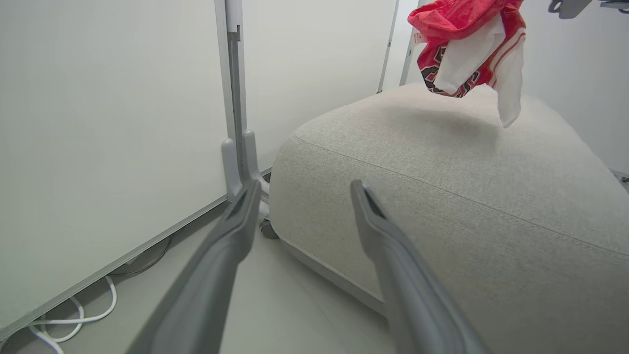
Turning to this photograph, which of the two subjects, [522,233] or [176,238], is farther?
[176,238]

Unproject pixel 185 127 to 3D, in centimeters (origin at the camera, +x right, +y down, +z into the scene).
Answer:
(-26.9, -8.8, 49.9)

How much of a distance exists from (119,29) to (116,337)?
0.527 m

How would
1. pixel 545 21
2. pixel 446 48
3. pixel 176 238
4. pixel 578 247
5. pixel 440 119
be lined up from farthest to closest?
pixel 545 21 → pixel 176 238 → pixel 440 119 → pixel 446 48 → pixel 578 247

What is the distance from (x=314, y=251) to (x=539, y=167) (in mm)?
365

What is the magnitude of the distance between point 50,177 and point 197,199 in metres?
0.282

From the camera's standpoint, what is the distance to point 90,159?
14.75 inches

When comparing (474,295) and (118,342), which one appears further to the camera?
(118,342)

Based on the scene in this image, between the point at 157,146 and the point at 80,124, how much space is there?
0.127 meters

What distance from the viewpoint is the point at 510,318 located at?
0.888 feet

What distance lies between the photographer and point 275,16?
1.985ft

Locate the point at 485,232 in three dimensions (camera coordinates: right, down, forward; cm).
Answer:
(19.9, 7.3, 27.1)

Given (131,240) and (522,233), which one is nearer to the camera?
(522,233)

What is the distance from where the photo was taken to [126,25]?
0.357 meters

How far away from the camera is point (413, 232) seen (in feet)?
1.025

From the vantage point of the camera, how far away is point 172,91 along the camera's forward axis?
45.3 centimetres

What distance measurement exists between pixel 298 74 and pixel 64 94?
0.570 meters

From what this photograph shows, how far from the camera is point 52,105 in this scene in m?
0.314

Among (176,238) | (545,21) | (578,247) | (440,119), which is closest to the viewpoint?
(578,247)

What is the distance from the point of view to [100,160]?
1.267ft

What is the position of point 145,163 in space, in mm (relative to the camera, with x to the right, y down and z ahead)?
(-323, -11, 454)

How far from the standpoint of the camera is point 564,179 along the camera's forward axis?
29.0cm

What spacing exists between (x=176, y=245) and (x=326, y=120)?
493 mm
